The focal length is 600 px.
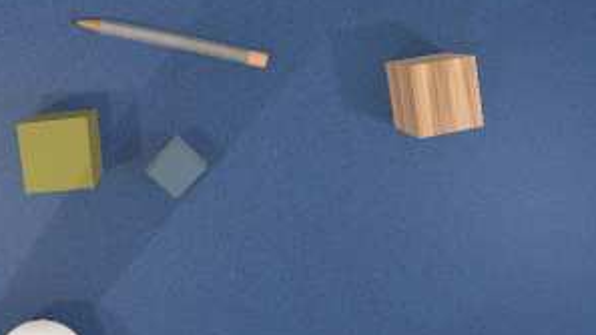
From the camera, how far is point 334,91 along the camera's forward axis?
15.40 inches

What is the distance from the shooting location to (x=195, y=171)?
14.29 inches

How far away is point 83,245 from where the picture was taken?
1.250ft

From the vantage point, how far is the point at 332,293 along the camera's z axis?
422mm

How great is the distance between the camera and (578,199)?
1.460ft

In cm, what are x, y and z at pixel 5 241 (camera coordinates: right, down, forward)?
(-19.8, 4.7, 37.0)

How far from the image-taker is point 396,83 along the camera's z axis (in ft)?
1.250

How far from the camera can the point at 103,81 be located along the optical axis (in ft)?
1.187

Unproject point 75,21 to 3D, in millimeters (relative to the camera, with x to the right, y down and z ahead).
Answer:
(-135, -93, 345)

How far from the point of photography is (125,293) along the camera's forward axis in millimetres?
394
